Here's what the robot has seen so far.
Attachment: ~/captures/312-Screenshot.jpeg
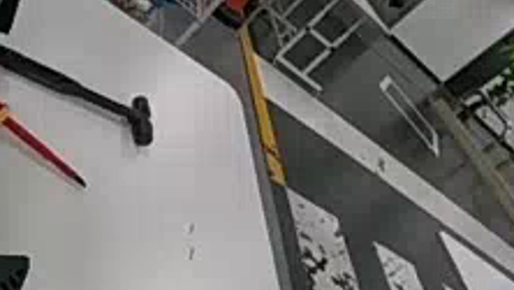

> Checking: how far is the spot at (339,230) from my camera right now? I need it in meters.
2.68 m
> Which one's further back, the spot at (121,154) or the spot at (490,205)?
the spot at (490,205)
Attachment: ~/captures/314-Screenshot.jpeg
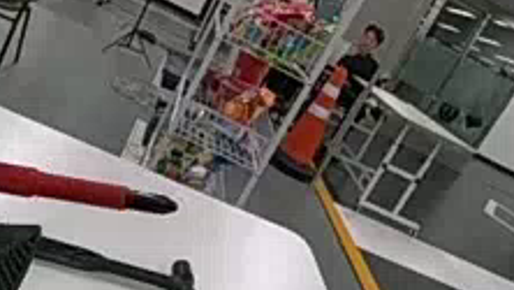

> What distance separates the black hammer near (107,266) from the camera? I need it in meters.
0.50 m
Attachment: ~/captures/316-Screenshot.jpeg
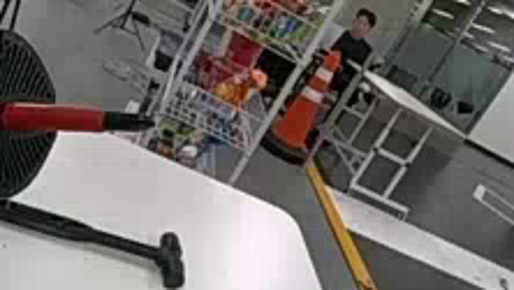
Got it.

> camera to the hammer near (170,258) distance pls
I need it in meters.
0.53 m
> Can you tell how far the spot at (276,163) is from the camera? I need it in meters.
3.39 m
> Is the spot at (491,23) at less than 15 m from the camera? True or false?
true
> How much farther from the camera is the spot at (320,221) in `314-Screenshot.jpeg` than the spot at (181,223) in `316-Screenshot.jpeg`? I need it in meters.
2.41 m
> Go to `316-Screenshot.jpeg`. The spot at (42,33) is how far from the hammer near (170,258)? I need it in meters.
3.26 m
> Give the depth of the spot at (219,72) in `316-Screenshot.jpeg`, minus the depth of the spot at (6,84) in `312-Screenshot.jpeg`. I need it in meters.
1.09 m
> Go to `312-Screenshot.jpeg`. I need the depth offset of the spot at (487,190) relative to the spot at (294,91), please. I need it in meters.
2.83 m
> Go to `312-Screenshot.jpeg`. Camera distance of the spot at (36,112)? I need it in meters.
0.51 m
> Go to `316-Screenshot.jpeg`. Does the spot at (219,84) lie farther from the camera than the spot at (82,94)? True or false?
false
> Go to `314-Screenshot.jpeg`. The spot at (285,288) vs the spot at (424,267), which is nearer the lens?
the spot at (285,288)
